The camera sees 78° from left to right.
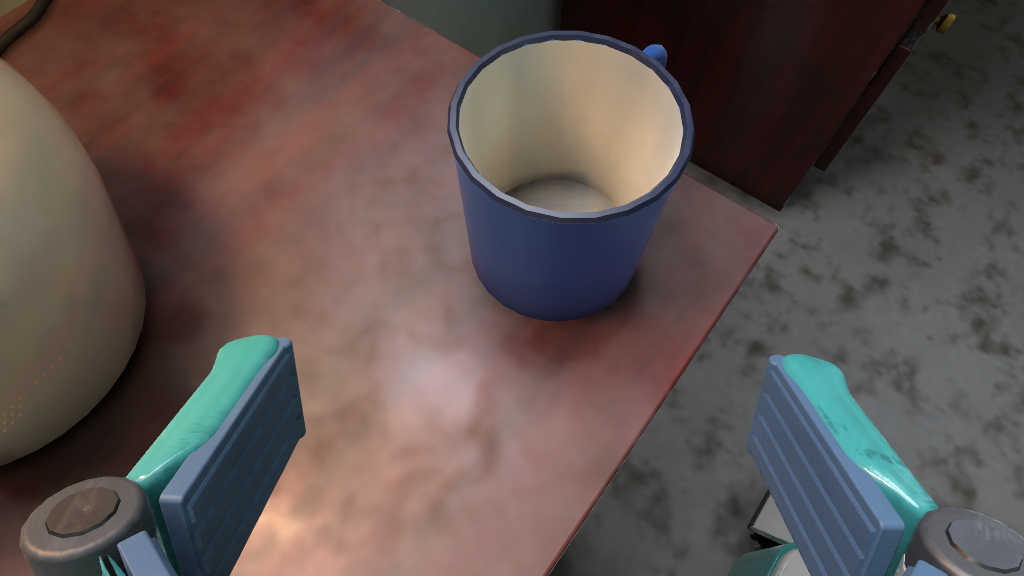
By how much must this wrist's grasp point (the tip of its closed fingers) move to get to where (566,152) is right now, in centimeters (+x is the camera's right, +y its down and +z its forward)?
(2.2, -8.4, 15.7)

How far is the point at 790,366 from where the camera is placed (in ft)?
0.402

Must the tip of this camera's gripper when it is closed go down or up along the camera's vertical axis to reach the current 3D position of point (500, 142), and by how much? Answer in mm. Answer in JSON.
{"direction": "up", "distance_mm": 85}

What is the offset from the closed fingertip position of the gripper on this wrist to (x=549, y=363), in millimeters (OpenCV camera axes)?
(13, 10, 134)

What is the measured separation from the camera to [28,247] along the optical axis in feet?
0.605

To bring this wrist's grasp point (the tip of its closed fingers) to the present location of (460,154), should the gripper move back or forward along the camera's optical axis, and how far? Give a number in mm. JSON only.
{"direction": "forward", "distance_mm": 76}

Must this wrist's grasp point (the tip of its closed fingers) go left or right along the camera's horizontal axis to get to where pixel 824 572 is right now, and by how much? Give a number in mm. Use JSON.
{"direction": "right", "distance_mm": 48}

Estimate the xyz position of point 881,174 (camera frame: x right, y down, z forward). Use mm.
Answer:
(621, -191, 1062)

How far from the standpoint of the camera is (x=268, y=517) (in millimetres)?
240

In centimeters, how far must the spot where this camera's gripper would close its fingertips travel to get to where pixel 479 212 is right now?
10.3

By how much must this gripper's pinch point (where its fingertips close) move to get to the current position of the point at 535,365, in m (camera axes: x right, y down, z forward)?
(0.007, 0.011, 0.134)

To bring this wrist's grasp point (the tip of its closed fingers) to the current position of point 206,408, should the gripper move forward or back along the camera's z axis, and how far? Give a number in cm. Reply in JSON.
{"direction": "back", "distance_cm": 2.8}

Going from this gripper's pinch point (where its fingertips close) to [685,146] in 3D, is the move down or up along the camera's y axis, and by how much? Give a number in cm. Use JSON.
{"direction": "up", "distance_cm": 7.0}

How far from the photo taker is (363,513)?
0.790 feet

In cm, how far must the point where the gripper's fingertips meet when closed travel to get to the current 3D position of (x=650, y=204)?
9.7

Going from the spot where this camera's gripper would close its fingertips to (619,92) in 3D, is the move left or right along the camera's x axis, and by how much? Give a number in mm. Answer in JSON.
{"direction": "right", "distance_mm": 39}

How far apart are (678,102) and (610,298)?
88 millimetres

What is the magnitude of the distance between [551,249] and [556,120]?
8.1cm

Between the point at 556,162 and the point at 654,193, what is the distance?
0.334 feet

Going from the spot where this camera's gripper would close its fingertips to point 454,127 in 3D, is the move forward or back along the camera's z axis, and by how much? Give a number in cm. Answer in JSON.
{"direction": "forward", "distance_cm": 8.1}
